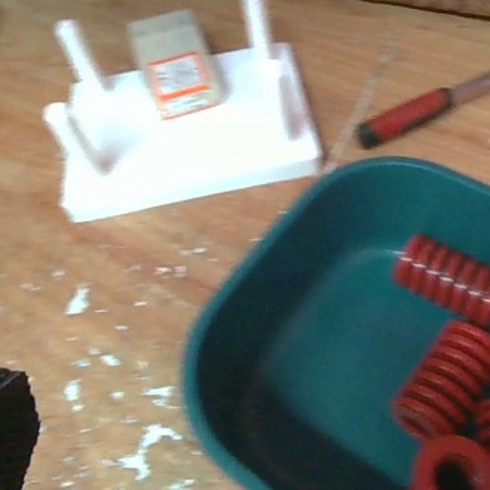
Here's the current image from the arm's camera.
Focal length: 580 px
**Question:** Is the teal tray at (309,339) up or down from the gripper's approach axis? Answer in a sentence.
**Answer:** It's down.

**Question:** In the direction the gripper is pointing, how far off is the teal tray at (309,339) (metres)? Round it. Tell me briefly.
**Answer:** Approx. 0.16 m.

